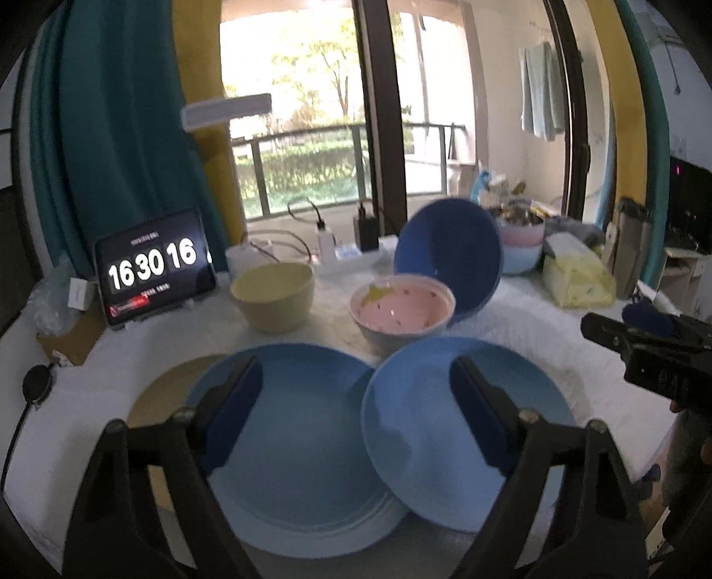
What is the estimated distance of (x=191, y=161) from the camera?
38.5 cm

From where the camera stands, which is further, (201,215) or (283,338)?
(201,215)

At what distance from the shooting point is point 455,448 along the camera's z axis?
0.590 ft

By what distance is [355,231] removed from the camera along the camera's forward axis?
1.684 ft

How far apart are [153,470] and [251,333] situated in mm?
233

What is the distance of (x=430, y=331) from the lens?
0.254 meters

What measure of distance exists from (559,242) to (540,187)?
89.57 inches

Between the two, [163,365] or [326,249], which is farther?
[326,249]

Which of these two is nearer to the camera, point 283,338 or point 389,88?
point 283,338

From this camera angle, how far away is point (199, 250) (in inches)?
17.57

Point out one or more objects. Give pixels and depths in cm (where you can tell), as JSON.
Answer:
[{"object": "tan plate", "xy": [165, 392], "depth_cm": 23.1}, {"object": "pink strawberry bowl", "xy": [403, 314], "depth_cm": 34.7}, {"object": "cream bowl", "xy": [273, 295]}, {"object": "dark blue bowl", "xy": [450, 254], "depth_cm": 38.8}, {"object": "tablet clock", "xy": [154, 267], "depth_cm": 40.3}]

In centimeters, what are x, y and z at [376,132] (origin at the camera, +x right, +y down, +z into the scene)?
(5.3, -35.6, 55.2)

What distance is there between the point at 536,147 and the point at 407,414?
2648 mm

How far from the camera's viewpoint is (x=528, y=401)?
20.3 centimetres

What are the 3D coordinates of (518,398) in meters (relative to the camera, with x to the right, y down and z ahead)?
(0.157, 0.105, 0.209)

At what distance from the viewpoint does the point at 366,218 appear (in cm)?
48.6

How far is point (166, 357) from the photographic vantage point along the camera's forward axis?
0.313 meters

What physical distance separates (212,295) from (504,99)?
2580 mm
